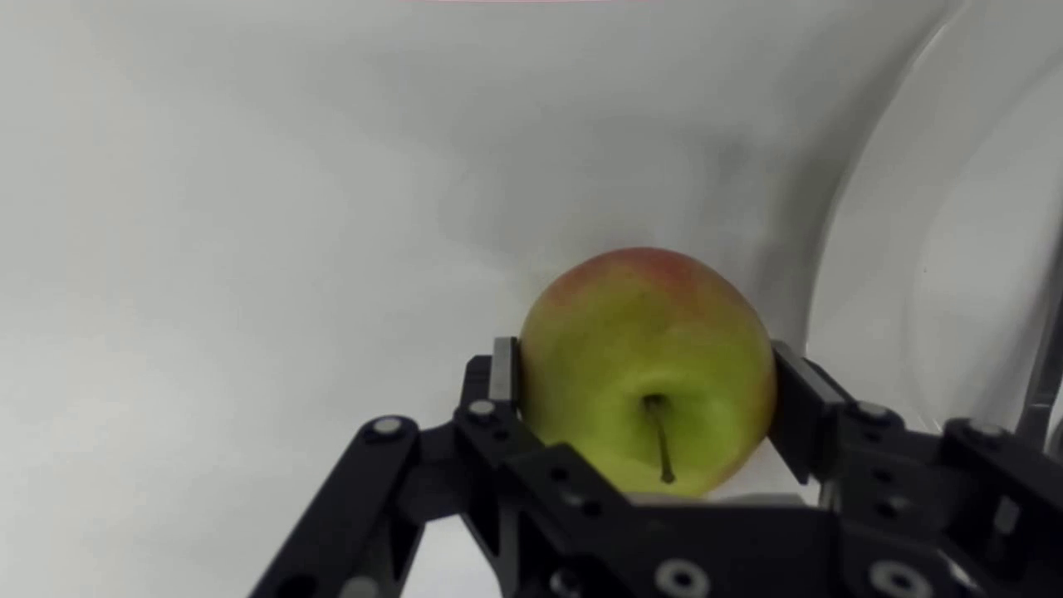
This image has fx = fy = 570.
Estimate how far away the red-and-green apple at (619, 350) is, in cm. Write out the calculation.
Real span ~ 6.7 cm
Edges: (538, 299), (762, 441)
Span in the image = sqrt((762 - 538)**2 + (441 - 299)**2) = 265 px
Distance from the camera = focal length * real span / span in the image = 570 * 6.7 / 265 = 14.4 cm
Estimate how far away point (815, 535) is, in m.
0.083
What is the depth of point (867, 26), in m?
0.169
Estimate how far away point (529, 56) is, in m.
0.165
